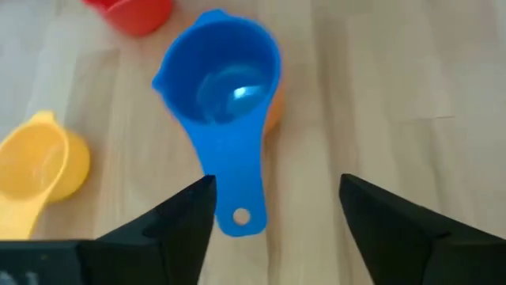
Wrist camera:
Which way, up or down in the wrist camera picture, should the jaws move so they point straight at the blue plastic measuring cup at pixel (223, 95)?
up
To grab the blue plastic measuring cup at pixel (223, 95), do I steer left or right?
left
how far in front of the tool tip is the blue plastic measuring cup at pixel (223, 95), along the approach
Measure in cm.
10.8
